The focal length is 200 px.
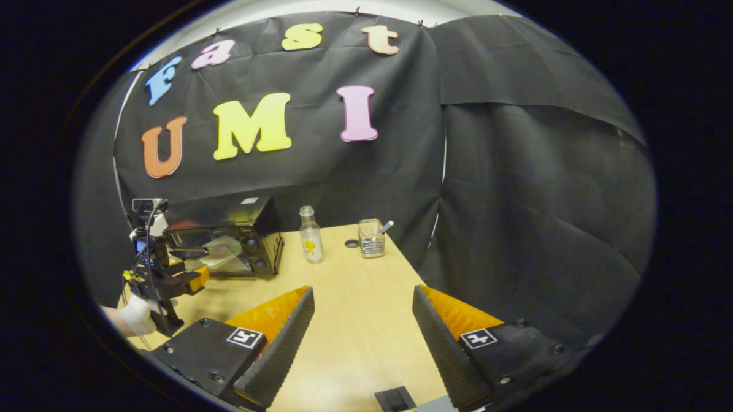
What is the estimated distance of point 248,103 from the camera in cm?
60.5

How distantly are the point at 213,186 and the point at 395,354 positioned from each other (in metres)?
0.899

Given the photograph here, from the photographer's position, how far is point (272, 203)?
0.611 meters

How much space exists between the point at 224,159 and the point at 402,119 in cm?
79.7

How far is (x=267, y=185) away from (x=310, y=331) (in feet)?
2.098

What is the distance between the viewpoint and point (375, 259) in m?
0.595

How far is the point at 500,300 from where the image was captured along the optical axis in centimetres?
59.9

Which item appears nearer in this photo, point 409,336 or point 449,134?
point 409,336

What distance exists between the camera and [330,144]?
757 millimetres

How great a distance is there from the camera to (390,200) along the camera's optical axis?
905 mm

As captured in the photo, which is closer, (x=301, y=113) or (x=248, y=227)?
(x=248, y=227)

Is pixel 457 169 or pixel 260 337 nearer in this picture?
pixel 260 337

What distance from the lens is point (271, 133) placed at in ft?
2.223

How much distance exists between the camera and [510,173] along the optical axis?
1.877 ft

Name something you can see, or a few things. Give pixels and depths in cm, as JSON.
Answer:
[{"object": "oven", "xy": [256, 225], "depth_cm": 42.8}]

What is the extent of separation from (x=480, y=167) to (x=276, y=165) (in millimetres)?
834

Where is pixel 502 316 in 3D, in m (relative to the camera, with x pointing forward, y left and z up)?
(0.571, -0.606, -0.538)

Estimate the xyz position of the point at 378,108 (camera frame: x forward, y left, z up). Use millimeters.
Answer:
(757, -53, 483)
